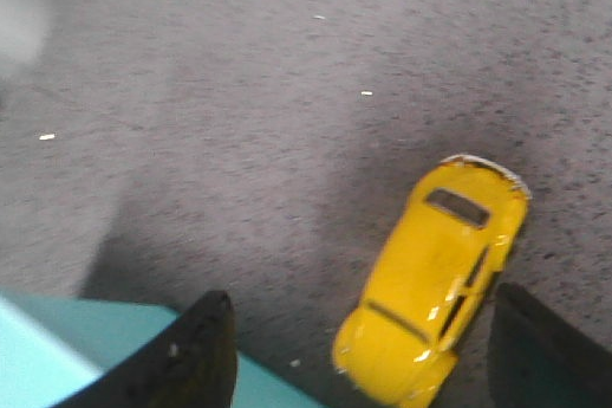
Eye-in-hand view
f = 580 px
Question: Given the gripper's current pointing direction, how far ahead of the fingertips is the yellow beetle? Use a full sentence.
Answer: For the fingertips to be even with the yellow beetle, the arm must advance 97 millimetres.

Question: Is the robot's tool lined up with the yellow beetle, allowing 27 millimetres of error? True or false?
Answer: false

